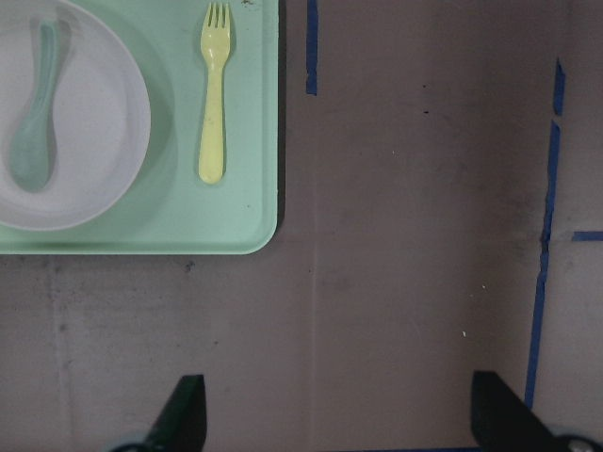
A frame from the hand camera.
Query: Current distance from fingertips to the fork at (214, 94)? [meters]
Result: 0.303 m
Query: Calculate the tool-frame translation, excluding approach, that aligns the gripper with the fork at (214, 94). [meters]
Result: left: 0.093 m, up: 0.154 m
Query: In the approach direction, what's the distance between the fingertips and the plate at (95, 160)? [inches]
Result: 9.7 in
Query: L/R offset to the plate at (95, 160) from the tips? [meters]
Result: left: 0.202 m
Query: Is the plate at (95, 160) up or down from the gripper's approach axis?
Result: up
